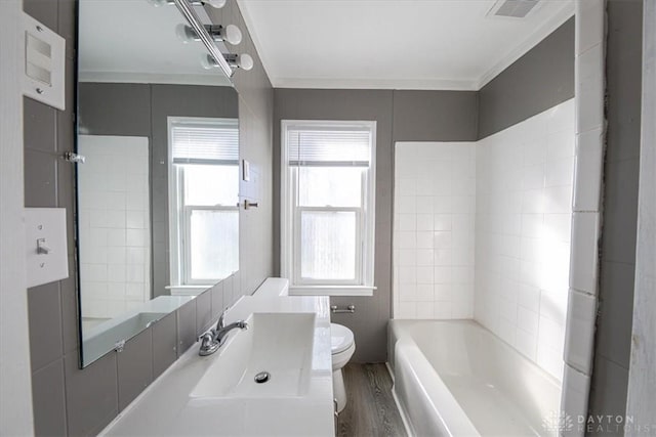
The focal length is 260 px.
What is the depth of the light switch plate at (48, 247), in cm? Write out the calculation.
Edge pixels: (43, 207), (47, 283)
Actual span ≈ 14.2 cm
Apparent span = sqrt((47 - 43)^2 + (283 - 207)^2) = 76 px
Depth = focal length * actual span / apparent span = 260 * 14.2 / 76 = 48.6 cm
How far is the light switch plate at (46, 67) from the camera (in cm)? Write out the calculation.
Edge pixels: (23, 13), (63, 110)
Actual span ≈ 19.6 cm
Apparent span = sqrt((63 - 23)^2 + (110 - 13)^2) = 105 px
Depth = focal length * actual span / apparent span = 260 * 19.6 / 105 = 48.5 cm
